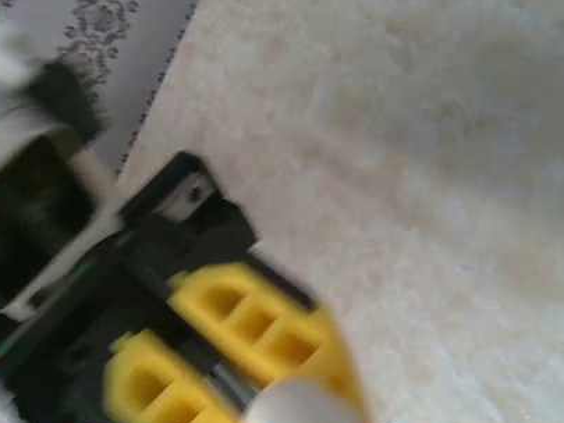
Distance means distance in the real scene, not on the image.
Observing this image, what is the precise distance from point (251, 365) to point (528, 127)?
28.4cm

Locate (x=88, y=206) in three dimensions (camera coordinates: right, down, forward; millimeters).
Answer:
(-50, -1, 138)

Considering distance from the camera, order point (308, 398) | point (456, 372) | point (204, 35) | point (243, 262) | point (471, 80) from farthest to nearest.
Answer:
point (204, 35) > point (471, 80) > point (456, 372) > point (243, 262) > point (308, 398)

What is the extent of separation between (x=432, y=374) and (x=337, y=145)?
194mm

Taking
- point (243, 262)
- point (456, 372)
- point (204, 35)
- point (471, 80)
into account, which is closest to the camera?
point (243, 262)

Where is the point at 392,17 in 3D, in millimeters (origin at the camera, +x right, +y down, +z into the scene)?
(85, -151, 449)

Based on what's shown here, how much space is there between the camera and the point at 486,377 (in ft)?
1.09

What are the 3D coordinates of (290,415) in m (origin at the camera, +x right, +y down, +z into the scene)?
(0.002, 0.043, 0.114)

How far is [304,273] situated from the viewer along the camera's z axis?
1.454ft

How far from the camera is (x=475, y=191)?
368mm

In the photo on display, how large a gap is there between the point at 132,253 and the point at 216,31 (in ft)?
1.62

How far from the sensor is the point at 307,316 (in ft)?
0.47

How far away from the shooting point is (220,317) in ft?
0.48

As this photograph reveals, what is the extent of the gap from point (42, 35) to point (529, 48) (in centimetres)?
50.3

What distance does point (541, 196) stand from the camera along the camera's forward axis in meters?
0.34

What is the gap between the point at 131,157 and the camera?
2.177ft

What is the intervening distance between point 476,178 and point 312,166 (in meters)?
0.14

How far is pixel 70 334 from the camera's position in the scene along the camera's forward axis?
0.15 metres

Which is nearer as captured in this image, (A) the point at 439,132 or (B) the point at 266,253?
(A) the point at 439,132

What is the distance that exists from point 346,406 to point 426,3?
0.38 metres

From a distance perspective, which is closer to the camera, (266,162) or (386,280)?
(386,280)

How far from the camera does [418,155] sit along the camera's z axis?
15.84 inches

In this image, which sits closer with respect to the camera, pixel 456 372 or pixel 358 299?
pixel 456 372
